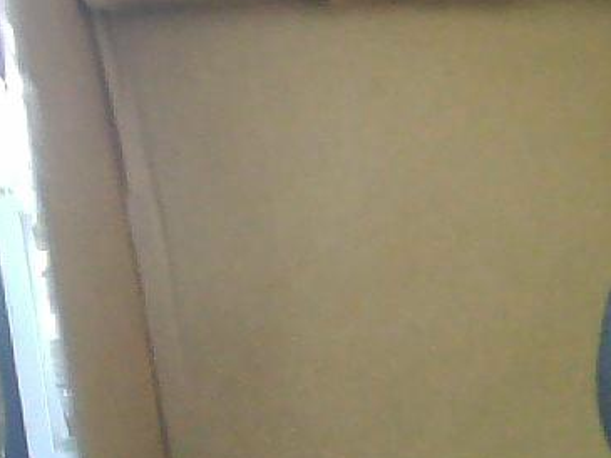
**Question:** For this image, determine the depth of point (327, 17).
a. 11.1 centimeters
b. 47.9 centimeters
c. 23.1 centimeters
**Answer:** c

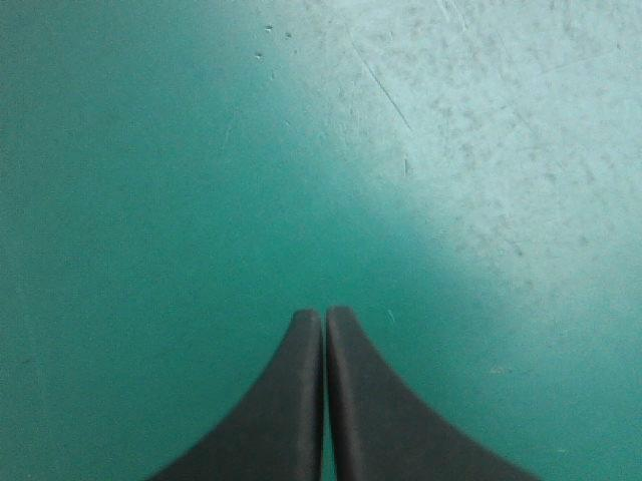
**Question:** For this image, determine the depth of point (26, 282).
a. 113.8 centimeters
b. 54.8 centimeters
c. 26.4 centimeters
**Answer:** c

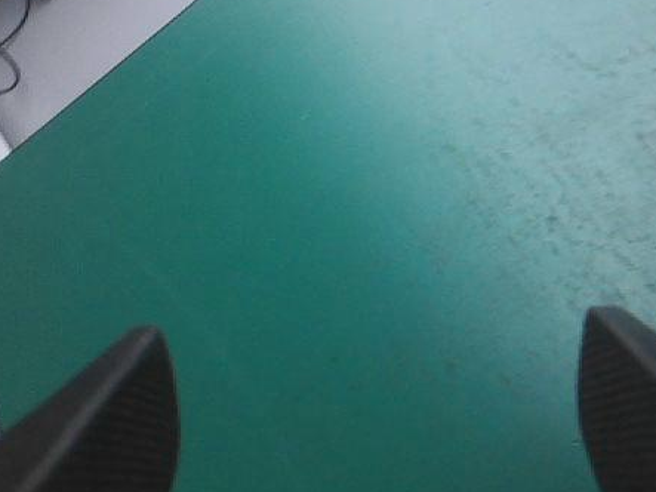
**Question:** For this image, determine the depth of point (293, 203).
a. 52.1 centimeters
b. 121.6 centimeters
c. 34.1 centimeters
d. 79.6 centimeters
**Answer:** a

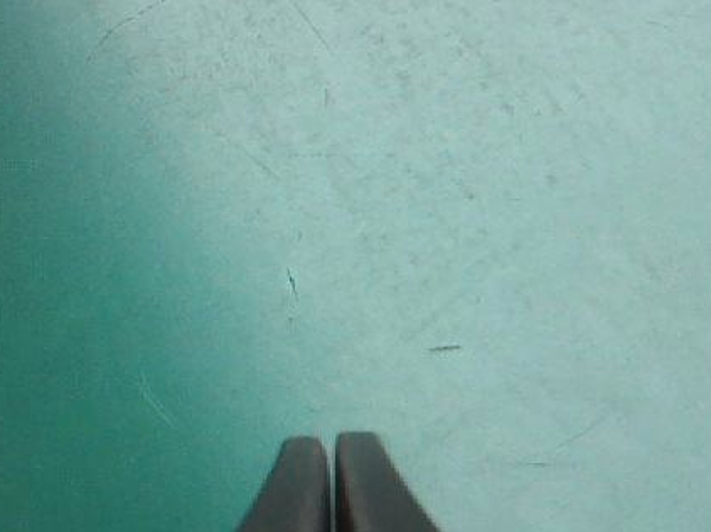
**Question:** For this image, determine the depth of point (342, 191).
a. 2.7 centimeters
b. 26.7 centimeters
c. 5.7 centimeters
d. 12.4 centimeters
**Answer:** b

